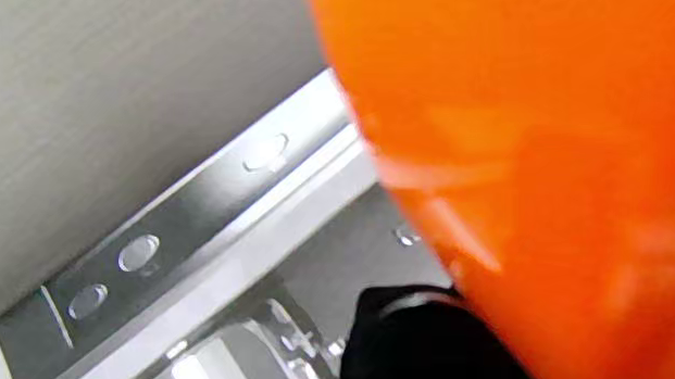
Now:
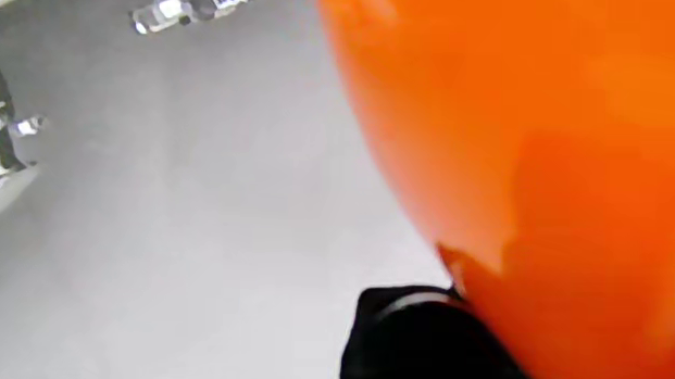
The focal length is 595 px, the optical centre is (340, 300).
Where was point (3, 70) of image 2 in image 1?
[303, 306]
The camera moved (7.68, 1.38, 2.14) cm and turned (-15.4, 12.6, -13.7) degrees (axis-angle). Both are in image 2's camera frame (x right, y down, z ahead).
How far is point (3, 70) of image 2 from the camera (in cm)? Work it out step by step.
Match in image 1: (303, 306)
Lens distortion: small
Without the rotation = (303, 306) rotated by (15.4, -12.6, 13.7) degrees = (184, 114)
Shift in x = 184 − 3 = 181 px
Pixels from centre = 184 − 340 = -156 px
Depth = (focal length × move right − pixels from centre × move ahead) ÷ shift = (595 × 7.68 − (-156) × 2.14) ÷ 181 = (4569.6 − (-333.84)) ÷ 181 = 4903.44 ÷ 181 = 27.1 cm
